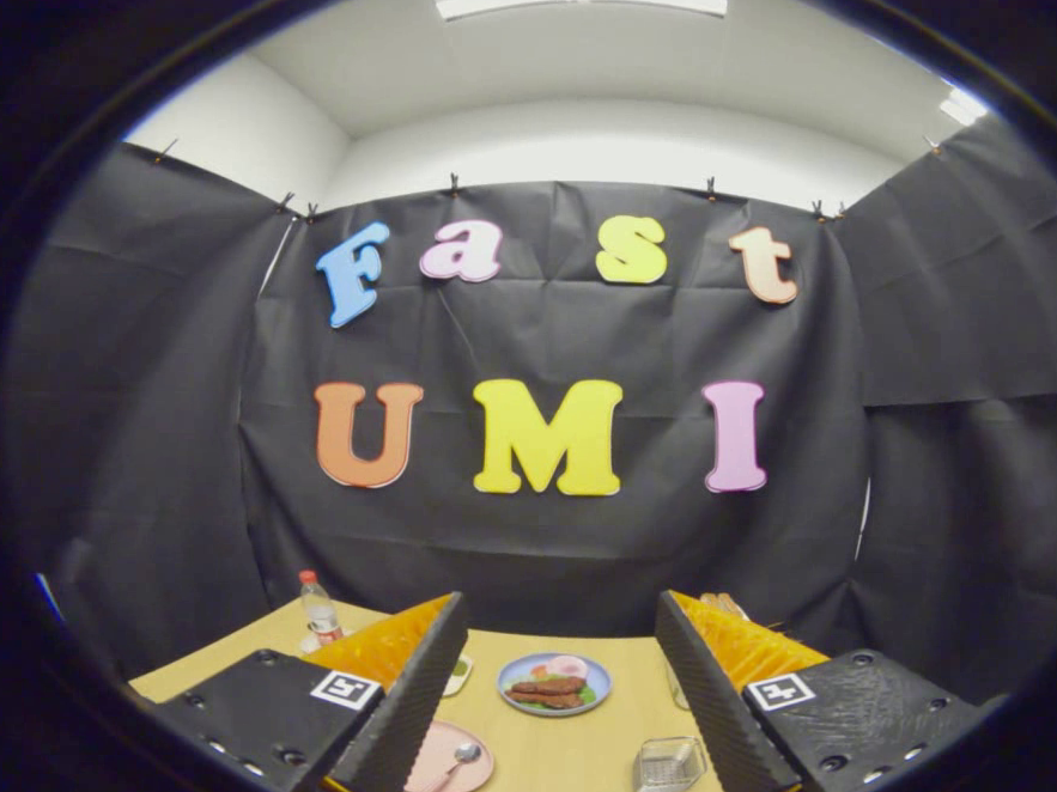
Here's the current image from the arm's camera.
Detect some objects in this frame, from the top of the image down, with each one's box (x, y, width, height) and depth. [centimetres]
- yellow letter: [596, 215, 71, 69]; 92.5 cm
- purple letter: [420, 220, 83, 62]; 93.3 cm
- blue letter: [316, 221, 74, 108]; 93.1 cm
- orange letter: [729, 227, 68, 77]; 89.4 cm
- yellow letter: [473, 379, 149, 117]; 88.4 cm
- purple letter: [703, 380, 64, 113]; 85.9 cm
- orange letter: [315, 383, 109, 105]; 88.5 cm
- plastic bottle: [299, 569, 45, 76]; 50.2 cm
- blue plate: [496, 652, 116, 65]; 54.9 cm

